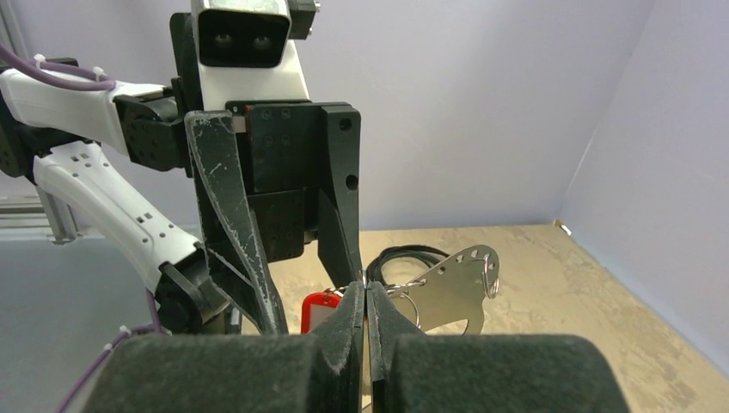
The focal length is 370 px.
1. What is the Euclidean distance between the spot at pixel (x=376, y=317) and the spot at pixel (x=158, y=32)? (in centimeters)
61.7 cm
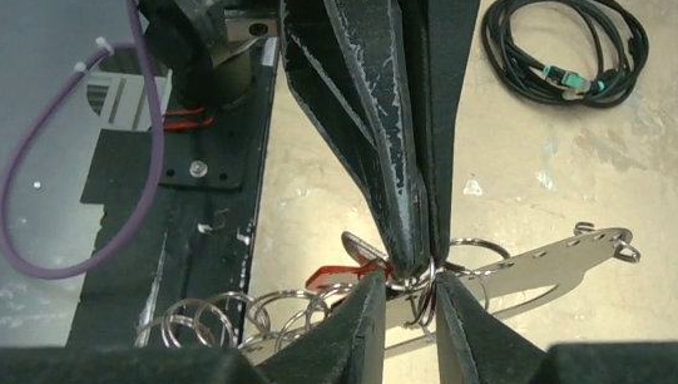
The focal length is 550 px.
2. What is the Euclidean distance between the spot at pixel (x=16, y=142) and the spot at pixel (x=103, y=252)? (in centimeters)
15.0 cm
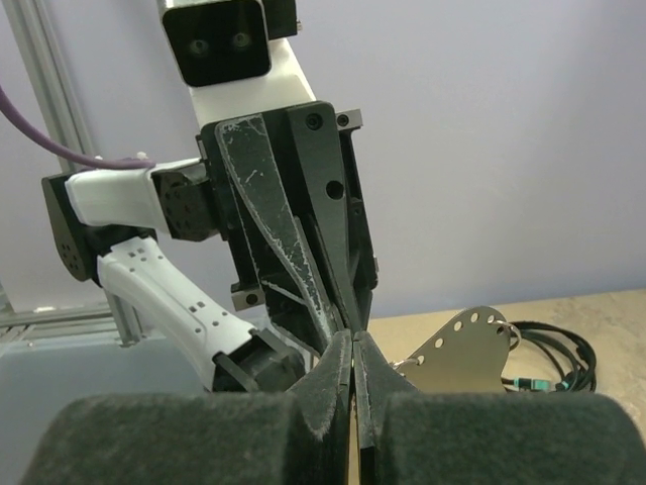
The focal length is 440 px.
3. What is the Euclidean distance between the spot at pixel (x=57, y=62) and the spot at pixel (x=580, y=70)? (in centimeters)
72.0 cm
